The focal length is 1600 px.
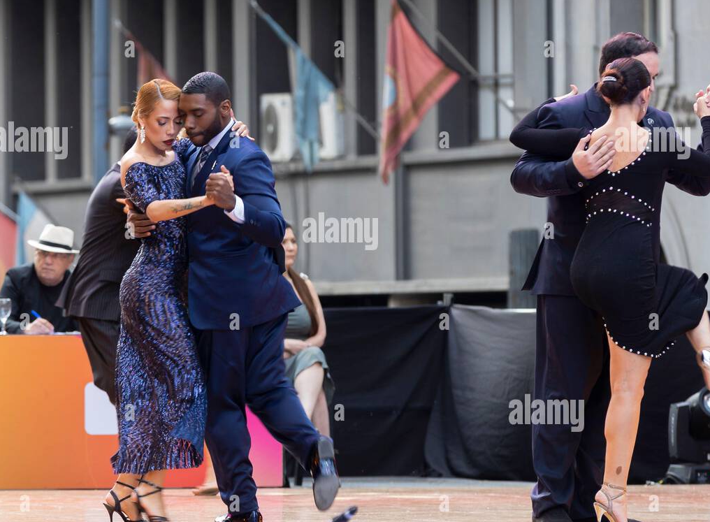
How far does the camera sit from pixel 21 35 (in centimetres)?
2672

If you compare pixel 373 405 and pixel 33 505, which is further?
pixel 373 405

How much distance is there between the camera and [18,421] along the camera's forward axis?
10.8 metres

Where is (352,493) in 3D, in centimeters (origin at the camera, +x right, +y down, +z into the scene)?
(-2, 147, 1005)

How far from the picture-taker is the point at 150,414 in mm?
6952

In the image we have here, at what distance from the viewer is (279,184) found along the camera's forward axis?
891 inches

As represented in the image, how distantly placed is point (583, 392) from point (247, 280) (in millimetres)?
1520

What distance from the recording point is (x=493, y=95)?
21069mm

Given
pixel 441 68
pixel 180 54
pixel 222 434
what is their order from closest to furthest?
pixel 222 434 < pixel 441 68 < pixel 180 54

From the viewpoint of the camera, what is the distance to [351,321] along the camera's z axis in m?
13.0

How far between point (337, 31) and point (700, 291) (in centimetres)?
1647

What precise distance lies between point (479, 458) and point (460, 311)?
1.20 m

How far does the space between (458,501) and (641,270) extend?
9.46 feet

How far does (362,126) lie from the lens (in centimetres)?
2216

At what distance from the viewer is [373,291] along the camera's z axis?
2138 centimetres

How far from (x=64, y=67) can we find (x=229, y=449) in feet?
66.7

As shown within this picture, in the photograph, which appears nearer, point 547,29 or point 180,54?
point 547,29

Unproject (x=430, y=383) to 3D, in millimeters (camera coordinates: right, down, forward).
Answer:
(611, 991, 12871)

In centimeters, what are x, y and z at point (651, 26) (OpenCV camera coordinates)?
(345, -272, 1862)

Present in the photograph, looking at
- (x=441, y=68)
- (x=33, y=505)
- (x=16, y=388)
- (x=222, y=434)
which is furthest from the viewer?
(x=441, y=68)

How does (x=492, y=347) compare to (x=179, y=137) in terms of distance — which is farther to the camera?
(x=492, y=347)

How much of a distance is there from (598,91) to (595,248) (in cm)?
67

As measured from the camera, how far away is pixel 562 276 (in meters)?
6.82
